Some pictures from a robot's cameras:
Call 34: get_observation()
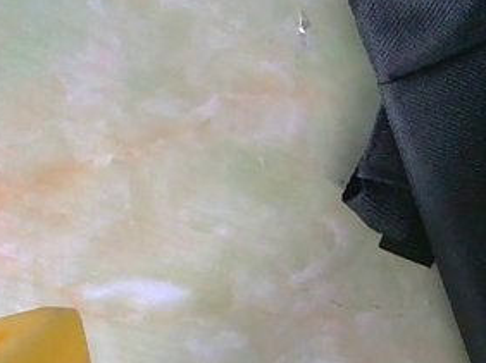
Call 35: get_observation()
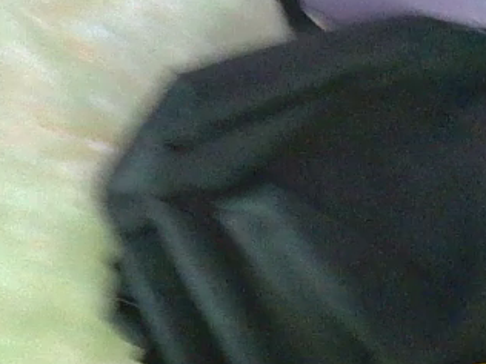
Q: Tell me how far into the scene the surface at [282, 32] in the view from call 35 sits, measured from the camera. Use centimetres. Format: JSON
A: {"estimate_cm": 47.1}
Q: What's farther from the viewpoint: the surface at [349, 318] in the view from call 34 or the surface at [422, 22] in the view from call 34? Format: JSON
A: {"estimate": "surface at [349, 318] in the view from call 34"}
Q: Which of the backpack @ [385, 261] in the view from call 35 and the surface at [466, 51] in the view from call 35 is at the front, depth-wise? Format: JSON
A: {"estimate": "backpack @ [385, 261] in the view from call 35"}
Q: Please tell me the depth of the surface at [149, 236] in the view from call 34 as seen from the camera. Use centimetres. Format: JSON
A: {"estimate_cm": 19.5}
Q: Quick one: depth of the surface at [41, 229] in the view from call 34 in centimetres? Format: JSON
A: {"estimate_cm": 18.3}
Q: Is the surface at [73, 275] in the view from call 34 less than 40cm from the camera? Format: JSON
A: {"estimate": true}
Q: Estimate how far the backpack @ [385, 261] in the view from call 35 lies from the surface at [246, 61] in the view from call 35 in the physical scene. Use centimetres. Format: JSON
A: {"estimate_cm": 12.3}
